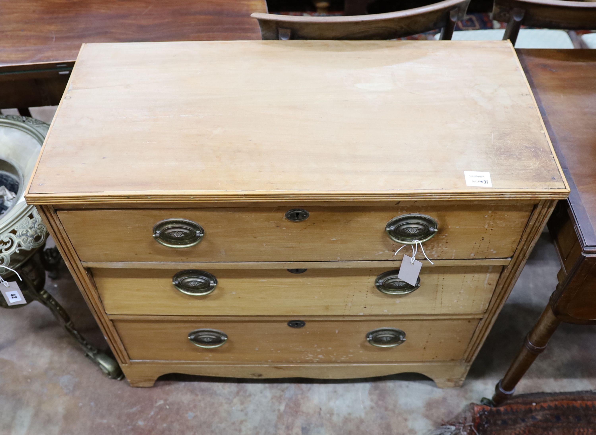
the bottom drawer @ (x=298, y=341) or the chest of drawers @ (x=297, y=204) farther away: the bottom drawer
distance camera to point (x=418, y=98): 1.46 metres
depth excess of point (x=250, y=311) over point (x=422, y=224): 0.22 metres
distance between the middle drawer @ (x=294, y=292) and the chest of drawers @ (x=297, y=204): 0.28 metres
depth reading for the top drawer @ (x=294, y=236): 1.41 metres
